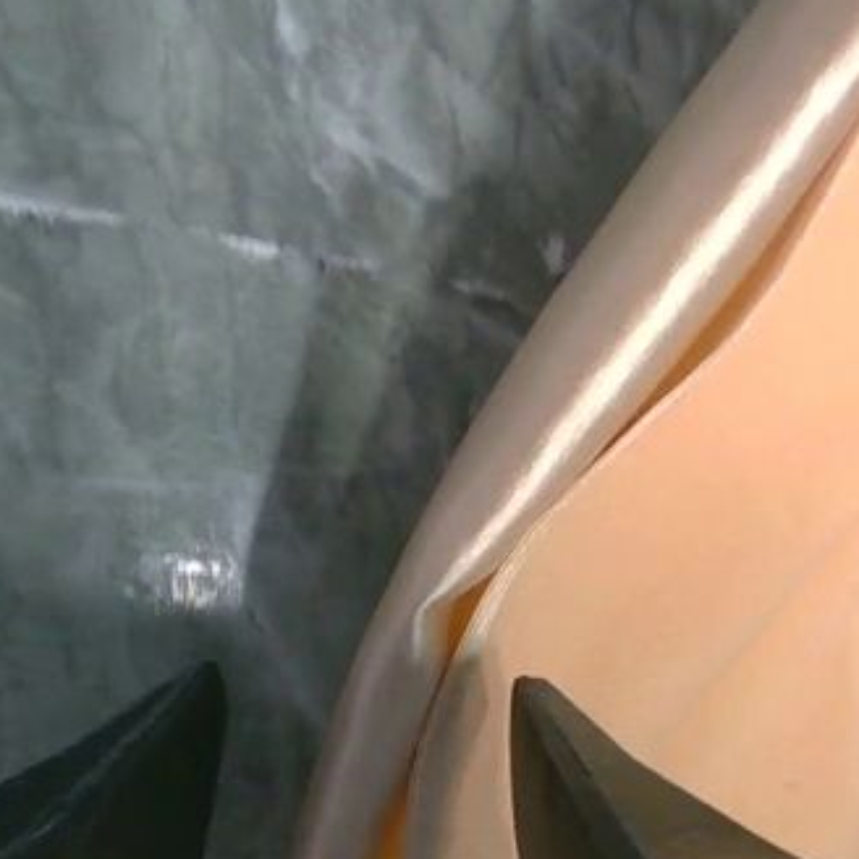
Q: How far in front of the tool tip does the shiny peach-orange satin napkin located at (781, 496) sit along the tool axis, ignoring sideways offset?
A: 0.063 meters
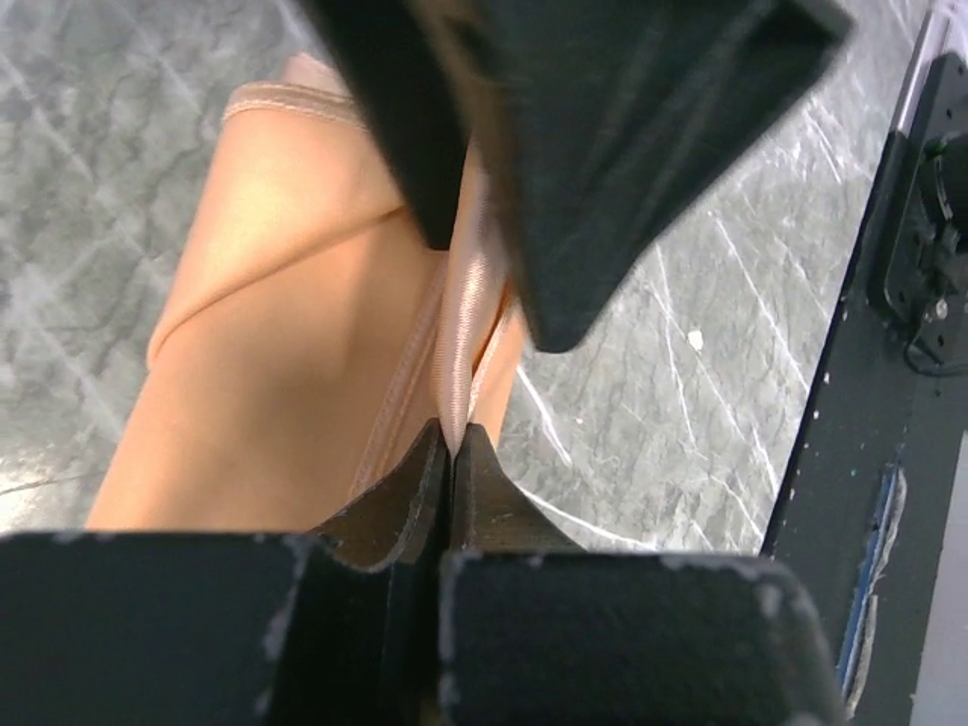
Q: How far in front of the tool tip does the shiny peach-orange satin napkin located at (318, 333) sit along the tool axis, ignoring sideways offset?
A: 0.028 meters
